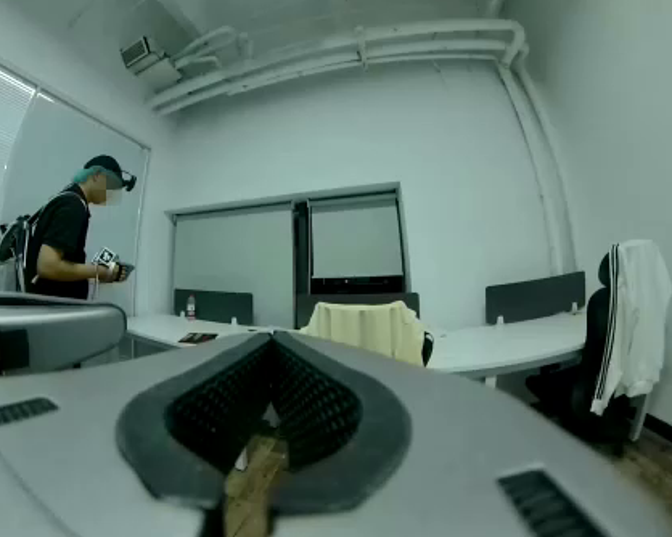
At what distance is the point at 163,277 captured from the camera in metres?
1.955

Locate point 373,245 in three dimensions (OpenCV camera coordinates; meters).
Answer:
(0.287, -0.171, 1.866)

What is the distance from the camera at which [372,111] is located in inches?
66.10

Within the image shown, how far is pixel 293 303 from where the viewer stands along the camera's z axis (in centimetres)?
188.9

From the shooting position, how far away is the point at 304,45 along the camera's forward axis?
130.6cm

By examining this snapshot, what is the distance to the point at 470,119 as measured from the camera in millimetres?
1584

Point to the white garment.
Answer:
(631, 320)

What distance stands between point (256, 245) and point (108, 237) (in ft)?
4.047

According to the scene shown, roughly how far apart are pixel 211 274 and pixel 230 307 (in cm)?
45.0

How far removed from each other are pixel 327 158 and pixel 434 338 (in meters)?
1.410

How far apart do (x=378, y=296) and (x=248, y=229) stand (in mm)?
1172

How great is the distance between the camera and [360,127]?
169.1cm

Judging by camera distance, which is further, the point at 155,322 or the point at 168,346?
the point at 155,322

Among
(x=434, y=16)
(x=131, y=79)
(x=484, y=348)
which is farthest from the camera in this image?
(x=434, y=16)

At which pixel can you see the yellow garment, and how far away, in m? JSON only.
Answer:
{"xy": [367, 332], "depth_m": 0.788}

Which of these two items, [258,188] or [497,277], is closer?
[497,277]

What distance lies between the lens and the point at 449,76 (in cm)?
159.1

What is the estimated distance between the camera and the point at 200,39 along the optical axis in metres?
1.278

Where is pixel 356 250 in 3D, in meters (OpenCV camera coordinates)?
(0.155, -0.138, 1.883)
